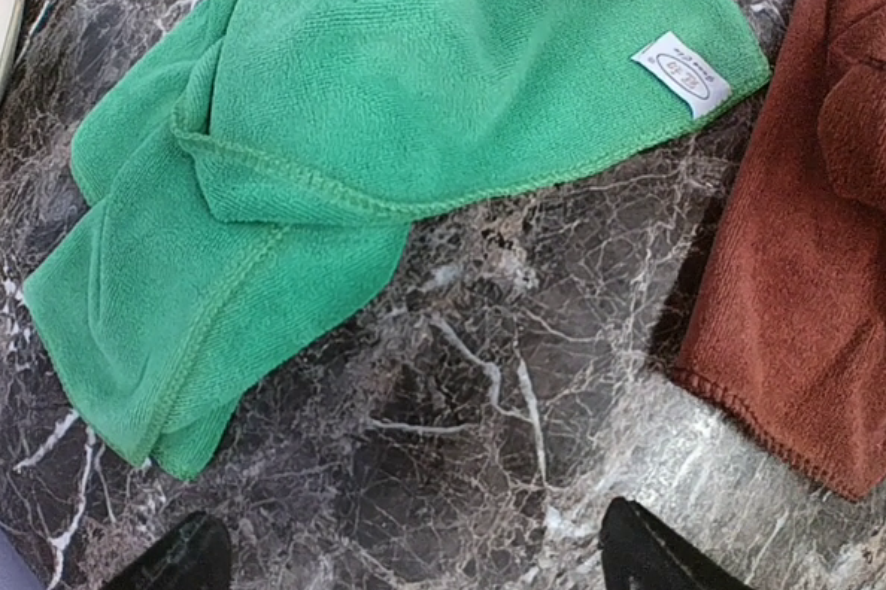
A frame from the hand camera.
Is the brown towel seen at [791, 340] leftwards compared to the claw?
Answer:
No.
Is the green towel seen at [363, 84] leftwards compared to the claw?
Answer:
Yes.
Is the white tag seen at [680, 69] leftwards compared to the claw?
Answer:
No.
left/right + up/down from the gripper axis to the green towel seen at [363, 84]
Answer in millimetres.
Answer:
Left by 16 millimetres, then up by 78 millimetres.
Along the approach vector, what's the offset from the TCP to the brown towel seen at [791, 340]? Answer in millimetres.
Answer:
65 millimetres.
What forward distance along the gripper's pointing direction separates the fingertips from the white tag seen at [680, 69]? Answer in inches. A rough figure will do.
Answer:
5 inches.
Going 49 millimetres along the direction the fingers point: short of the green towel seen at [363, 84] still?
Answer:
Yes.
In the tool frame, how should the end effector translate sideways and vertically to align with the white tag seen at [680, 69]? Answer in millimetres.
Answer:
Right by 101 millimetres, then up by 89 millimetres.
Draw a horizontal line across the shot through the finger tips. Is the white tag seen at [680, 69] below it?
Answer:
No.
